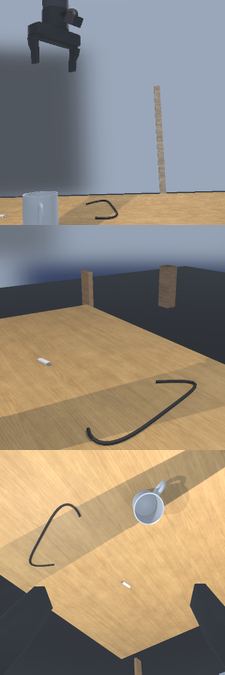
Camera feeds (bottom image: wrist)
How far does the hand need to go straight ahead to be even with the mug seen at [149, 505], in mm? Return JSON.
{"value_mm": 384}
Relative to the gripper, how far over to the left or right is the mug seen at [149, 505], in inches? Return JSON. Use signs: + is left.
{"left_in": -2.3}
